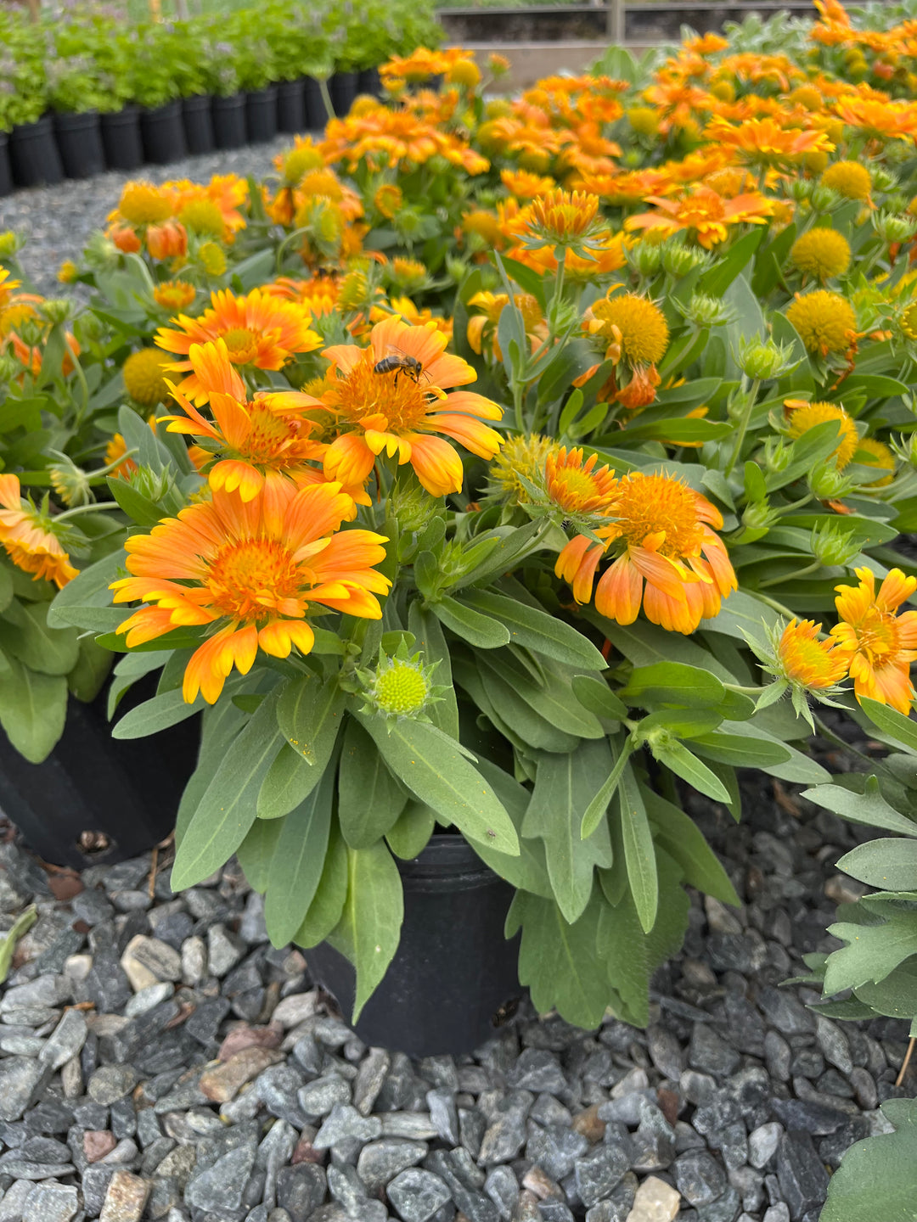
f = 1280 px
* **distance camera to the yellow flower @ (632, 327) (centimeters):** 53.0
* **camera proximity the orange gaillardia flower @ (250, 575) vs the green leaf @ (229, 800):** orange gaillardia flower
* **viewer distance to point (156, 580) (centimeters):** 41.0
* **straight-line distance the yellow flower @ (632, 327) to the green leaf @ (229, 800) (centimeters):** 25.1
* **point (735, 985) depth beyond point (587, 677) (centimeters):** 14.0
